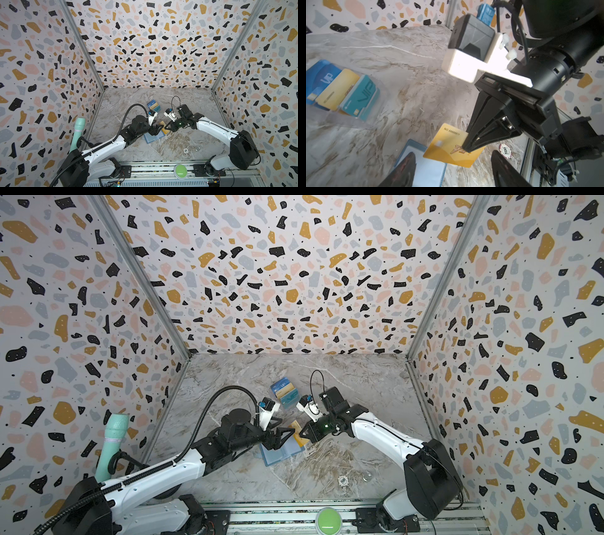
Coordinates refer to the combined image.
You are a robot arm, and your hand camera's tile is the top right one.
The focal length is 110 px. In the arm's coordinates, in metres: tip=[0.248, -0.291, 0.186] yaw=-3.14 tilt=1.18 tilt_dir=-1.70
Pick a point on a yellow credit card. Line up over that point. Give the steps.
Yellow credit card: pixel (447, 154)
Going straight down, the gripper lands at: (427, 178)
Error right in the picture ~ 0.011 m
Error up in the picture ~ 0.018 m
Picture right, in the arm's axes = (cos(yaw), sin(yaw)) = (cos(-3.14), sin(-3.14)) = (-1.000, -0.002)
Picture up, in the arm's axes = (-sin(yaw), cos(yaw)) = (0.002, -1.000)
Move = error right * picture right + error up * picture up = 0.011 * (-1.000, -0.002) + 0.018 * (0.002, -1.000) = (-0.011, -0.018) m
New position = tip + move = (0.248, -0.291) + (-0.011, -0.018) = (0.237, -0.309) m
Length of the move = sqrt((-0.011)**2 + (-0.018)**2) = 0.021 m
Already lined up (within 0.02 m)? 0.021 >= 0.02, so no
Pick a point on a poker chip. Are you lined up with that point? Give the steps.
Poker chip: pixel (505, 149)
Going straight down, the gripper lands at: (427, 178)
Error right in the picture ~ 0.219 m
Error up in the picture ~ 0.070 m
Picture right, in the arm's axes = (cos(yaw), sin(yaw)) = (cos(-3.14), sin(-3.14)) = (-1.000, -0.002)
Picture up, in the arm's axes = (-sin(yaw), cos(yaw)) = (0.002, -1.000)
Move = error right * picture right + error up * picture up = 0.219 * (-1.000, -0.002) + 0.070 * (0.002, -1.000) = (-0.219, -0.070) m
New position = tip + move = (0.248, -0.291) + (-0.219, -0.070) = (0.029, -0.361) m
Length of the move = sqrt((-0.219)**2 + (-0.070)**2) = 0.230 m
Lined up (within 0.02 m)? 0.230 >= 0.02, so no
